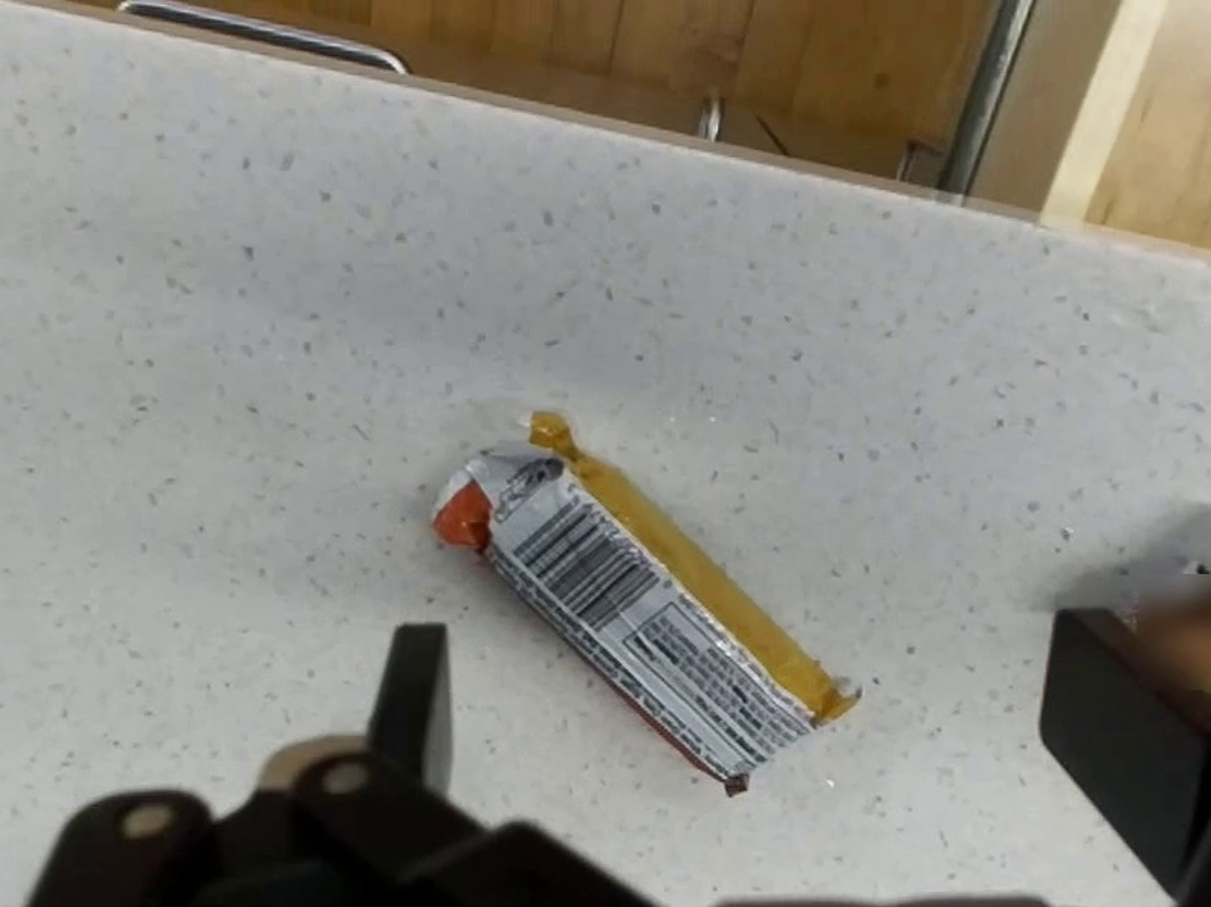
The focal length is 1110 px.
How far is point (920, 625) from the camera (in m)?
0.312
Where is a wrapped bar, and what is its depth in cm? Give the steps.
Location: (639, 608)
Endpoints: (475, 455), (793, 741)
Size in pixels = √((793 − 475)² + (741 − 455)²) = 428 px
Actual size ≈ 11.5 cm
Distance from the camera = focal length × actual size ÷ size in pixels = 1110 × 11.5 ÷ 428 = 29.8 cm
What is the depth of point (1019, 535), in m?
0.298
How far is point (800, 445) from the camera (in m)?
0.294
